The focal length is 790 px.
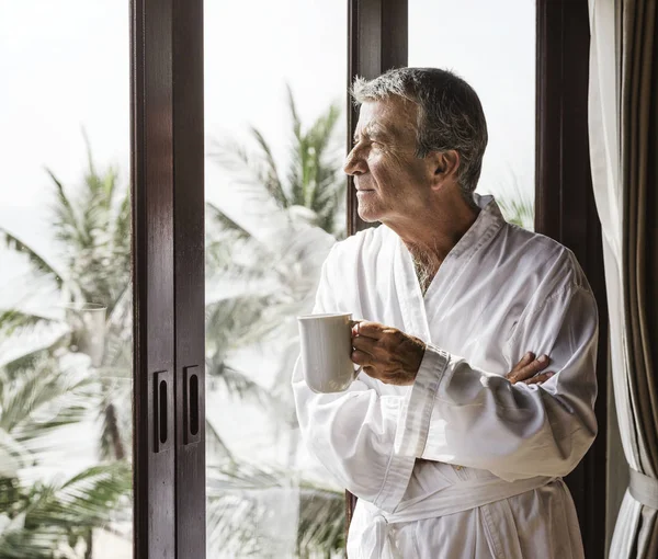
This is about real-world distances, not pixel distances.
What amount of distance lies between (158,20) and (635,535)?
187 centimetres

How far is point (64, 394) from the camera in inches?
59.2

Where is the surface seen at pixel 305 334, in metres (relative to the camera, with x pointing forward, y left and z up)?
(1.37, 0.04, -0.10)

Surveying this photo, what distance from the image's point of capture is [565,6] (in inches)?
107

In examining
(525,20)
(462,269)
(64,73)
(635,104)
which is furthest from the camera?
(525,20)

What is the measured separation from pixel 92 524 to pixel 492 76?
1.81m

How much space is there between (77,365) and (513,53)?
5.91 ft

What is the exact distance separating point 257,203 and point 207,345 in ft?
1.20

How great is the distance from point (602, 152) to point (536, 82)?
0.46 metres

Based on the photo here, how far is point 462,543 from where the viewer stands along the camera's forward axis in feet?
5.45

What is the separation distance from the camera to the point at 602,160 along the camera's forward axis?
7.79ft

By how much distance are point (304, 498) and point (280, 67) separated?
1099 millimetres

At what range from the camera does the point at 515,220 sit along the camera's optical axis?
2.69 meters

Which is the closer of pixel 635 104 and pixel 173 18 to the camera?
pixel 173 18

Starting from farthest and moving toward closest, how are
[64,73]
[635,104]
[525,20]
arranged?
[525,20] → [635,104] → [64,73]

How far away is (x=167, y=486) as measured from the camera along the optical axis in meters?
1.67

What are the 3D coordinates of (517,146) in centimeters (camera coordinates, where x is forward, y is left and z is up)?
(267, -63, 45)

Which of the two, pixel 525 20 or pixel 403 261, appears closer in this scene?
pixel 403 261

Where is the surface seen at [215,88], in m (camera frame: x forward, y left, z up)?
(1.77, 0.25, 0.43)

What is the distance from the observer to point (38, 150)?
4.75ft

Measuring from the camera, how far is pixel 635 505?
7.48 feet

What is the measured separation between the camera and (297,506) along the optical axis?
2.05 meters

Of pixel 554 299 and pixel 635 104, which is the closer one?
pixel 554 299
